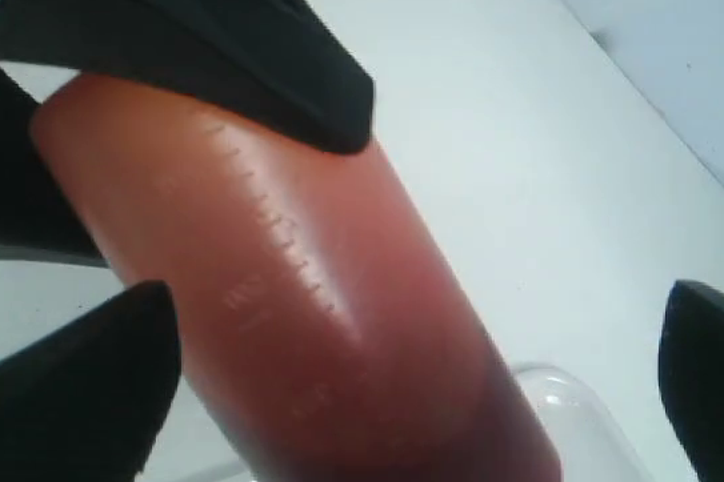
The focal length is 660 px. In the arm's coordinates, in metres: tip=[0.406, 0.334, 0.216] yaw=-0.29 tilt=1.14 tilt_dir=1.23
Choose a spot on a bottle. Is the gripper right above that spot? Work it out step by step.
Bottle: pixel (343, 361)
Going straight down, the gripper lands at: (416, 362)
Gap right in the image ~ -0.013 m
Gap up in the image ~ -0.005 m
Image right, in the arm's axes = (cos(yaw), sin(yaw)) = (cos(-0.29), sin(-0.29)) = (0.958, -0.286)
Image up, in the arm's axes = (-sin(yaw), cos(yaw)) = (0.286, 0.958)
Move = gap right * image right + gap up * image up = -0.013 * (0.958, -0.286) + (-0.005) * (0.286, 0.958) = (-0.014, -0.001) m
Goal = tip + move = (0.406, 0.334) + (-0.014, -0.001) = (0.392, 0.333) m
Length of the move = sqrt((-0.014)**2 + (-0.001)**2) = 0.014 m
Lined up (within 0.02 m)? 0.014 < 0.02, so yes
